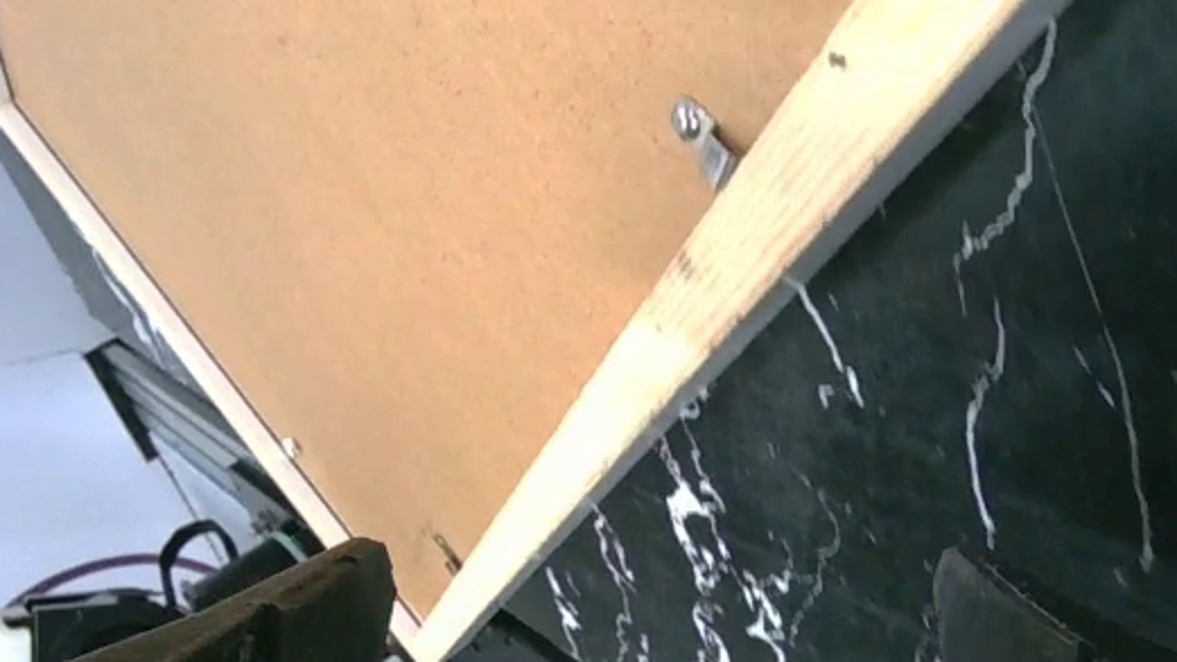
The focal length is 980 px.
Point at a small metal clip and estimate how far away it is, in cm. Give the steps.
Pixel: (696, 127)
Edge pixels: (678, 100), (728, 177)
Apparent span = sqrt((728 - 678)^2 + (177 - 100)^2) = 92 px
Actual span ≈ 1.5 cm
Depth = focal length * actual span / apparent span = 980 * 1.5 / 92 = 16.0 cm
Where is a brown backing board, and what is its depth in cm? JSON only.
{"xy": [344, 89], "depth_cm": 23.7}
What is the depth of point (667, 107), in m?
0.17
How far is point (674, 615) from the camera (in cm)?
27.5
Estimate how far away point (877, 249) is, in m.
0.16
